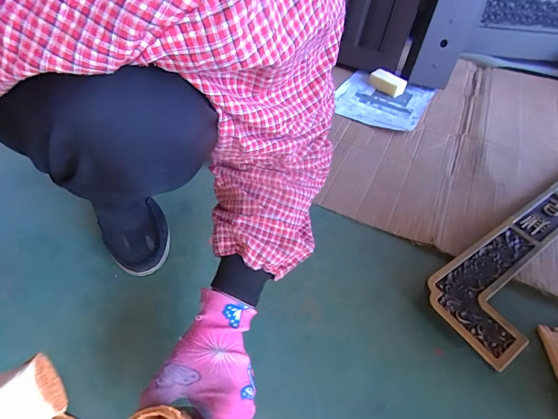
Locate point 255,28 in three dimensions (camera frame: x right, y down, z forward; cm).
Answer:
(-1.3, -9.9, 19.1)

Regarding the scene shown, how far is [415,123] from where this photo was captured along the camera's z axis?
30.03 inches

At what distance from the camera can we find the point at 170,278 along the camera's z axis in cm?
49.6

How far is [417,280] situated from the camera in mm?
518

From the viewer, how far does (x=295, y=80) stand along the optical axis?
279mm

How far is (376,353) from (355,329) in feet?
0.13

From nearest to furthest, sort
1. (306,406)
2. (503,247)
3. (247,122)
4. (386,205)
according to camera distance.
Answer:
(247,122) < (306,406) < (503,247) < (386,205)

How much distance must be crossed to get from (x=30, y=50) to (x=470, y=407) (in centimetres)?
52.8

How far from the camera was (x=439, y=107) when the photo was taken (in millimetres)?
826

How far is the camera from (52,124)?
211 mm

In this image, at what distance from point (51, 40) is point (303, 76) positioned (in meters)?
0.17

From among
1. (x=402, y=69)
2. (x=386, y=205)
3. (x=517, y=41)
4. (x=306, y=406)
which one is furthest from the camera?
(x=517, y=41)

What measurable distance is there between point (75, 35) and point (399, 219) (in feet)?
1.70

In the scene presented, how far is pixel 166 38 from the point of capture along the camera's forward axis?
0.590ft

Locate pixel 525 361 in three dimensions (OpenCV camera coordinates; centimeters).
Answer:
(31.6, 19.4, 44.8)

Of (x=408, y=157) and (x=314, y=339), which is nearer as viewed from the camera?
(x=314, y=339)

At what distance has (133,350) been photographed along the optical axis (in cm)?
42.9

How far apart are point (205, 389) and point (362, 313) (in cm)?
26.8

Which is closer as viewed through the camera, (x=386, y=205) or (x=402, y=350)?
(x=402, y=350)

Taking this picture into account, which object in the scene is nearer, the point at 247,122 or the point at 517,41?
the point at 247,122

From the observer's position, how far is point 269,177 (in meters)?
0.34

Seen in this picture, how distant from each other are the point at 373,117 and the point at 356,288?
424mm

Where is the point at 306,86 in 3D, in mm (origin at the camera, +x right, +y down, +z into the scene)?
(23, -102, 289)
